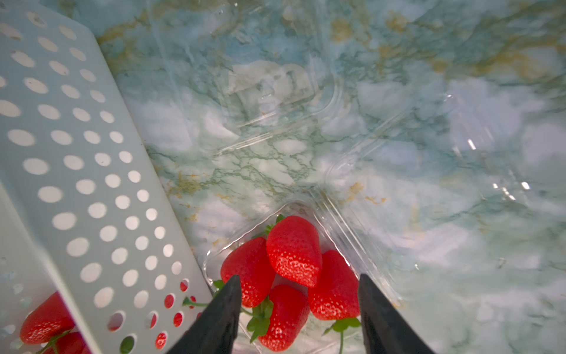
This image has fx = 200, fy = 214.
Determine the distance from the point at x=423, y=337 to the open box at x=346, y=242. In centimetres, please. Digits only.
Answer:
9.4
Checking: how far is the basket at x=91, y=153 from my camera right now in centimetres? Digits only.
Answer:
12.8
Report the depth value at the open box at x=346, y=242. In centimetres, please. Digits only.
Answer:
15.3
